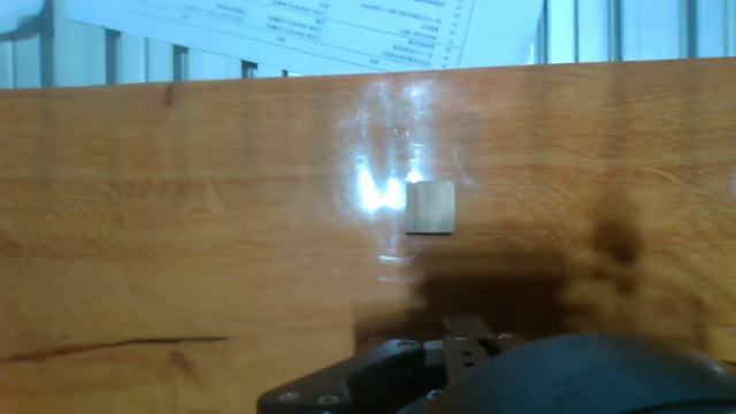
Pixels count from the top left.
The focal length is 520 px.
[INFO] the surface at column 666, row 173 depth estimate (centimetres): 32
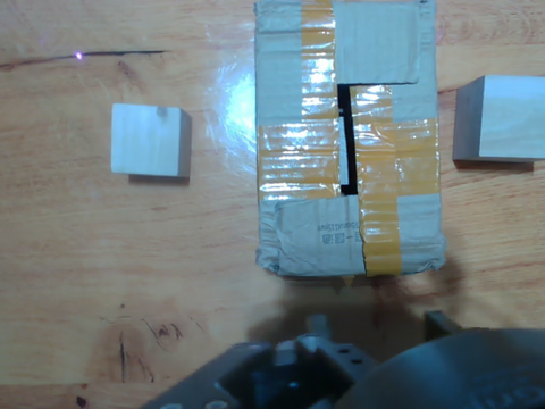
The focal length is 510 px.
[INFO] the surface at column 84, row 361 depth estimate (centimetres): 43
